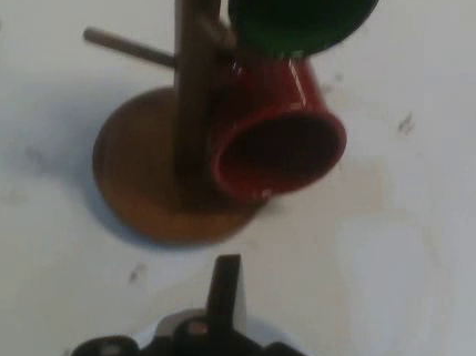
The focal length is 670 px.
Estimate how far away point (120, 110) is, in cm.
56.0
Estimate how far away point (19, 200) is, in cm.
51.8
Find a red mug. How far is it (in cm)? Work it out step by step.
Location: (277, 139)
Opposite edges: (210, 128), (344, 128)
Span in the image = 344 − 210 = 134 px
Real span ≈ 9.3 cm
Depth = focal length × real span / span in the image = 670 × 9.3 / 134 = 46.5 cm
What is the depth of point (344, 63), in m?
0.644
